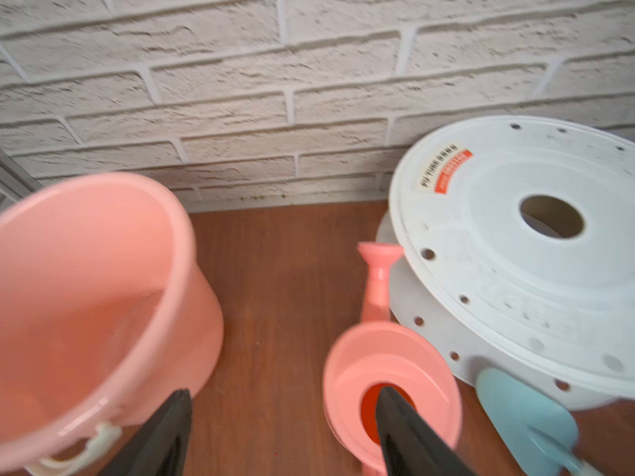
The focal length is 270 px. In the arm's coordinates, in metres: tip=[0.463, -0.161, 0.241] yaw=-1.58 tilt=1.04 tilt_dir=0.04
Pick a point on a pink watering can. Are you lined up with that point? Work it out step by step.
Pink watering can: pixel (379, 354)
Where the gripper would land if lowered straight down: (304, 418)
Error right in the image ~ 0.063 m
Error up in the image ~ 0.036 m
Image right, in the arm's axes = (cos(yaw), sin(yaw)) = (cos(-1.58), sin(-1.58)) = (-0.009, -1.000)
Image up, in the arm's axes = (-sin(yaw), cos(yaw)) = (1.000, -0.009)
Move = error right * image right + error up * image up = 0.063 * (-0.009, -1.000) + 0.036 * (1.000, -0.009) = (0.035, -0.063) m
New position = tip + move = (0.463, -0.161) + (0.035, -0.063) = (0.498, -0.224) m
Distance to move = sqrt(0.035**2 + (-0.063)**2) = 0.072 m
Lined up (within 0.02 m)? 0.072 >= 0.02, so no
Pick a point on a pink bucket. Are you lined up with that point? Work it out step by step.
Pink bucket: pixel (67, 319)
Where the gripper would land if lowered straight down: (304, 418)
Error right in the image ~ -0.255 m
Error up in the image ~ 0.086 m
Image right, in the arm's axes = (cos(yaw), sin(yaw)) = (cos(-1.58), sin(-1.58)) = (-0.009, -1.000)
Image up, in the arm's axes = (-sin(yaw), cos(yaw)) = (1.000, -0.009)
Move = error right * image right + error up * image up = -0.255 * (-0.009, -1.000) + 0.086 * (1.000, -0.009) = (0.088, 0.254) m
New position = tip + move = (0.463, -0.161) + (0.088, 0.254) = (0.551, 0.093) m
Distance to move = sqrt(0.088**2 + 0.254**2) = 0.269 m
Lined up (within 0.02 m)? 0.269 >= 0.02, so no
